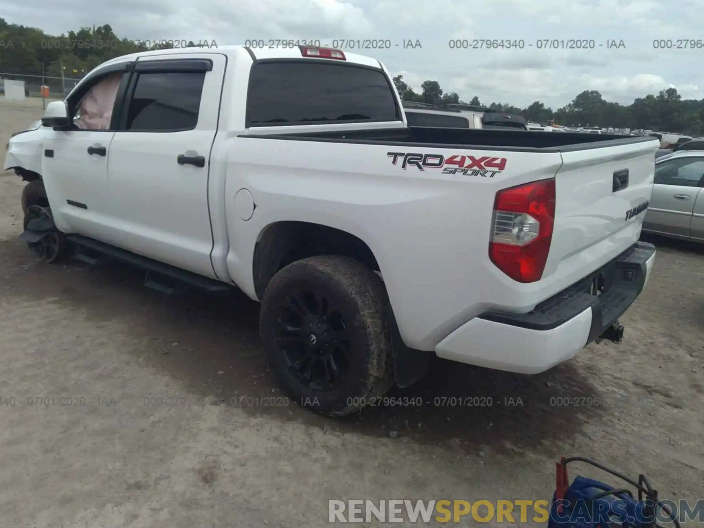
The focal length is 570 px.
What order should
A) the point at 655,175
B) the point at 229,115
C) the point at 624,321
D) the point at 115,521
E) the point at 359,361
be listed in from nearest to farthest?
the point at 115,521 → the point at 359,361 → the point at 229,115 → the point at 624,321 → the point at 655,175

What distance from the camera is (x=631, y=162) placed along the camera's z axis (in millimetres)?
3139

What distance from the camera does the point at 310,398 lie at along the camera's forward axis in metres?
3.19

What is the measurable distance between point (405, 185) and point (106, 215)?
2.88 m

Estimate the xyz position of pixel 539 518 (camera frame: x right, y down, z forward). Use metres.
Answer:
(0.83, 1.13, 2.57)

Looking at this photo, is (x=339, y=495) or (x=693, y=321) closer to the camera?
(x=339, y=495)

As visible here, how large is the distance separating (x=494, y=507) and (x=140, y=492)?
5.25 ft

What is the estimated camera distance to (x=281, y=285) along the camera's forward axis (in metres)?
3.17

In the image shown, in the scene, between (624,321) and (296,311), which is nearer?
(296,311)

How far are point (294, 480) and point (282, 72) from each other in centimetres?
255

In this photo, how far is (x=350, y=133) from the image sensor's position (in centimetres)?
428

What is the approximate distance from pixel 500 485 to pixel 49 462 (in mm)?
2164

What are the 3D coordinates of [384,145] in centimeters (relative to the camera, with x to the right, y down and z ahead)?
(16, -56, 271)

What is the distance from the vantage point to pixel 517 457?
2.98 m

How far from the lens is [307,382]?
10.6 feet

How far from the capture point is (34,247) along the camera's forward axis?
223 inches

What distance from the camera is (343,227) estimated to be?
2.87 metres

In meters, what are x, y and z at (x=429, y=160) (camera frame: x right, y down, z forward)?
(0.35, -0.46, 2.54)

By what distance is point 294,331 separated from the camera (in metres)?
3.20

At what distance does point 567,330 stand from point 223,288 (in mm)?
2177

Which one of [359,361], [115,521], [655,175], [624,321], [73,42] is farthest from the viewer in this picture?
[73,42]

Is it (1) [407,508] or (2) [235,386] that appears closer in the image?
(1) [407,508]

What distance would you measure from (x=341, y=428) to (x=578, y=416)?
1.40m
